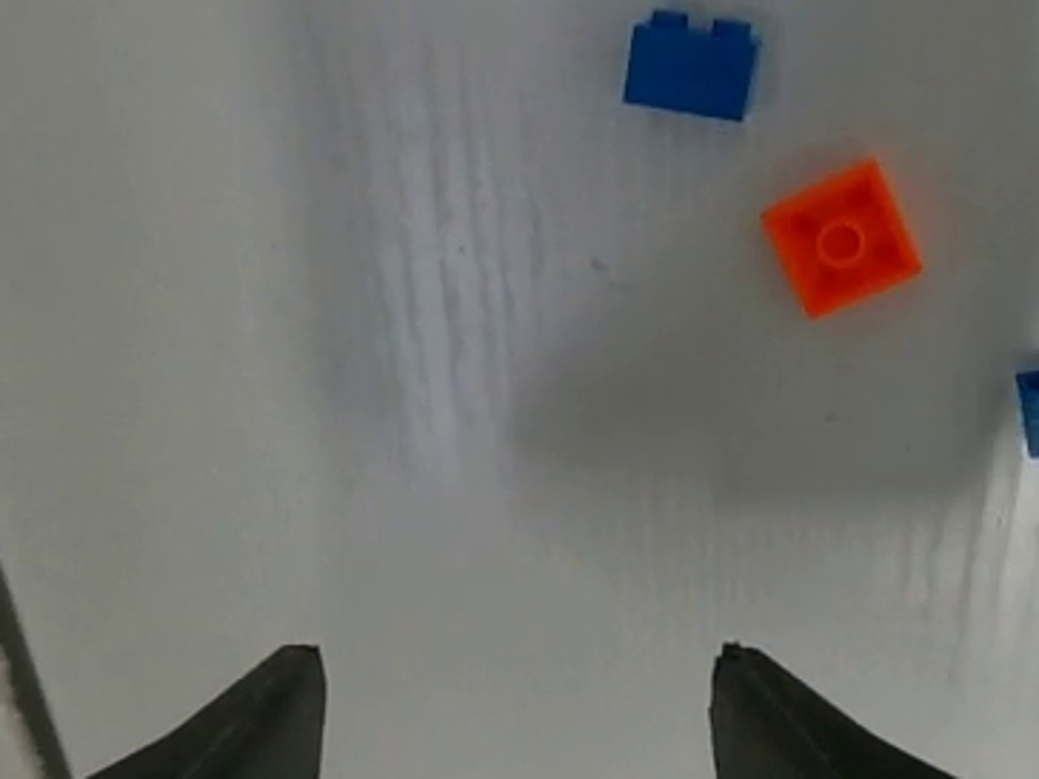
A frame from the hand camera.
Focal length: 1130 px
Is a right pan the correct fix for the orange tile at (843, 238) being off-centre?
yes
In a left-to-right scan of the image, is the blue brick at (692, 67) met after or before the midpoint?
after
